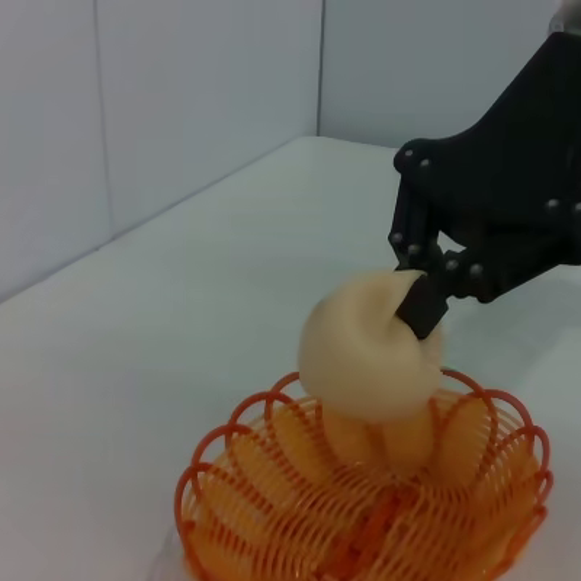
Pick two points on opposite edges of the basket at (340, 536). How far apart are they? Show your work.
Real span: about 13.7 cm
Edge pixels: (176, 521), (545, 514)
Apparent span = sqrt((545 - 176)^2 + (521 - 514)^2) = 369 px
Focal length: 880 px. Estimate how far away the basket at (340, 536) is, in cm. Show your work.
Depth = focal length * real span / apparent span = 880 * 13.7 / 369 = 32.7 cm
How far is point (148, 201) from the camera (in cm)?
66.7
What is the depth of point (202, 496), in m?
0.339
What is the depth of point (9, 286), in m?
0.552
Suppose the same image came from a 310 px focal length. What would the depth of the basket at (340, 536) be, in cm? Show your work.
Depth = focal length * real span / apparent span = 310 * 13.7 / 369 = 11.5 cm
